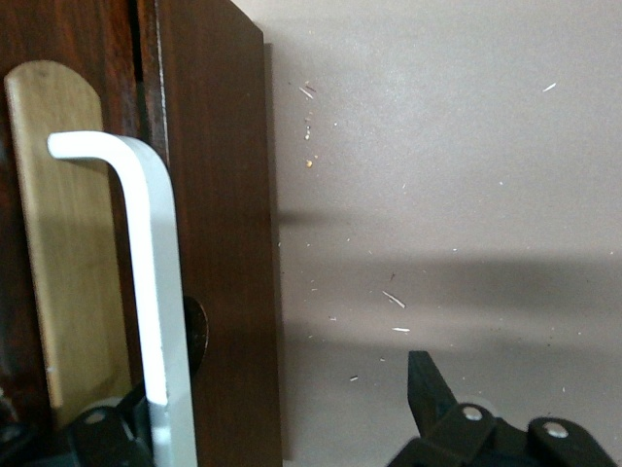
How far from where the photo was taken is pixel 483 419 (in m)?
0.100

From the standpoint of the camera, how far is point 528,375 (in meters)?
0.231

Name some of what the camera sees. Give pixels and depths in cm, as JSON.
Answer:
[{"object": "handle", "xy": [156, 281], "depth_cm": 10.9}]

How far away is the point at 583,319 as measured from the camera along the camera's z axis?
21.7 centimetres

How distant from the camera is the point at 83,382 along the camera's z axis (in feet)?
0.390

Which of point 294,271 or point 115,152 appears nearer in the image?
point 115,152

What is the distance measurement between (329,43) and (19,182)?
0.191 metres

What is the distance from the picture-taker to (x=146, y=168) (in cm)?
10.6

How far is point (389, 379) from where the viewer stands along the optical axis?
258mm

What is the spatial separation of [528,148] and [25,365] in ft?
0.804

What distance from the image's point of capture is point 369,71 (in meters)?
0.230

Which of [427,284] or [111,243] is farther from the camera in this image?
[427,284]

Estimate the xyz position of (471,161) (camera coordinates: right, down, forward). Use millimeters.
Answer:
(93, -45, 221)

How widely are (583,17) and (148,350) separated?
255 millimetres

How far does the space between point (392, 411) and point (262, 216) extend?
0.528 ft

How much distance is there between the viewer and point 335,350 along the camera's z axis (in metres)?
0.265

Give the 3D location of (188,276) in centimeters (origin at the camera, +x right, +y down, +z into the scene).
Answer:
(-5.1, 1.6, 15.2)

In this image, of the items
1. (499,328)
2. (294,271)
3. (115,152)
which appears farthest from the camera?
(294,271)
